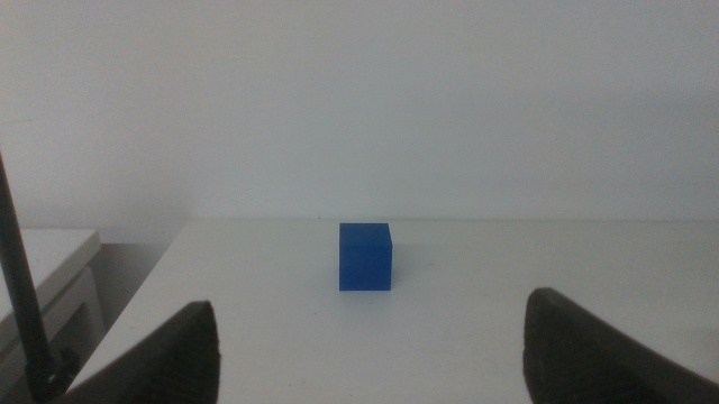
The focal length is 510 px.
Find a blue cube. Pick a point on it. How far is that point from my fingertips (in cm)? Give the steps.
Where the fingertips would meet: at (381, 326), depth ≈ 11.9 cm
Blue cube: at (365, 239), depth ≈ 48.5 cm
Forward = object depth - fingertip depth = 48.5 - 11.9 = 36.6 cm
Right of the fingertips ≈ -0.3 cm
Down from the fingertips ≈ 0.5 cm
Distance = sqrt(forward^2 + right^2 + down^2) = sqrt(36.6^2 + (-0.3)^2 + 0.5^2) = 36.6 cm
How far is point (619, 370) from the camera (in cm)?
8.0
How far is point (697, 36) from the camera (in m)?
0.56
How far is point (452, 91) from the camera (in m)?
0.59
